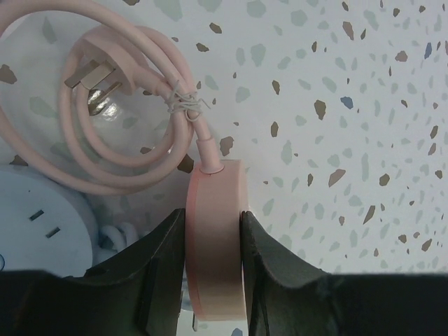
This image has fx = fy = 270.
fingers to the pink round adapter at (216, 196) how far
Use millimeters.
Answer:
19 millimeters
